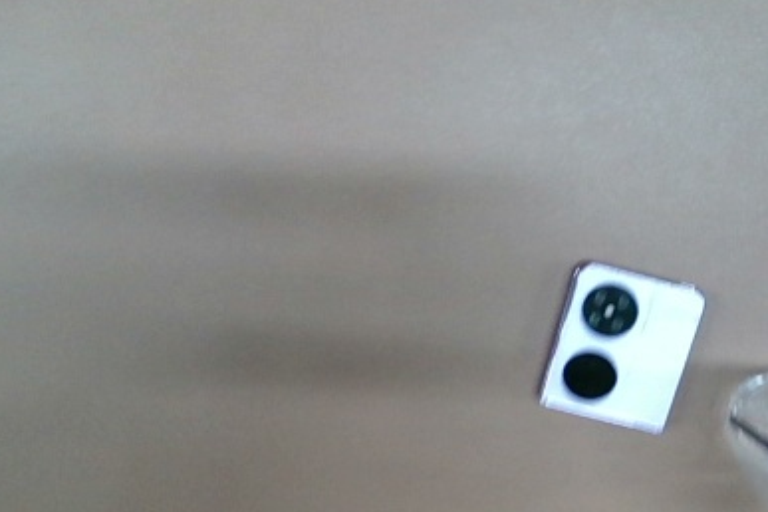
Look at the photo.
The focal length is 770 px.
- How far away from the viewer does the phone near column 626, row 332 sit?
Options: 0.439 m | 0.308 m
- 0.439 m
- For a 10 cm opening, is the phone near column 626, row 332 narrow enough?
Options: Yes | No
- Yes
